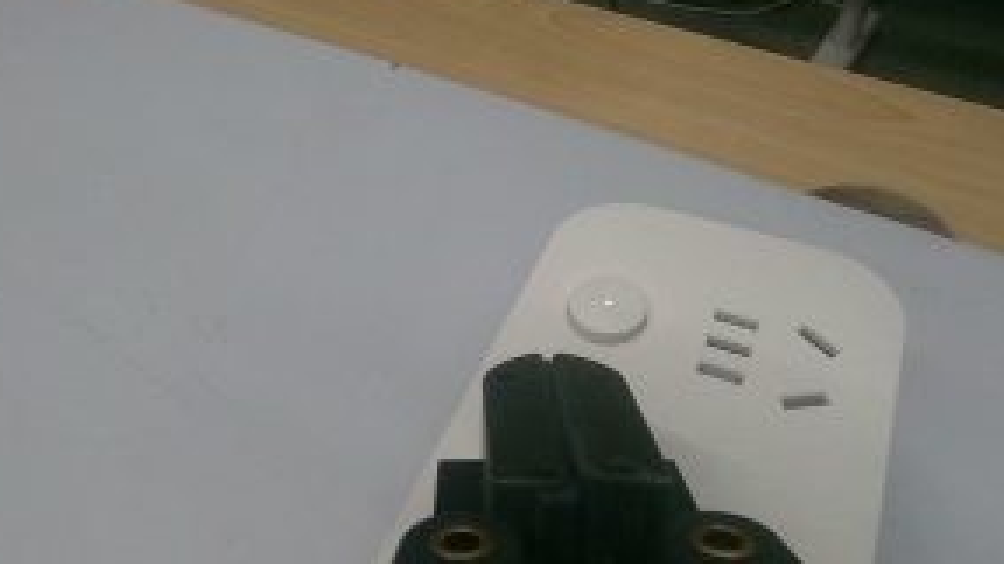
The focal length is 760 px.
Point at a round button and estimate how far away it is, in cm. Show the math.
Position in the image: (606, 303)
Edge pixels: (568, 310), (648, 310)
Span in pixels = 648 - 568 = 80 px
Actual span: about 1.4 cm
Depth = focal length * actual span / span in pixels = 760 * 1.4 / 80 = 13.3 cm
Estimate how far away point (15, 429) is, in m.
0.167
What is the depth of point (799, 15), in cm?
150.2
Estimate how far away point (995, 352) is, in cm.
17.0
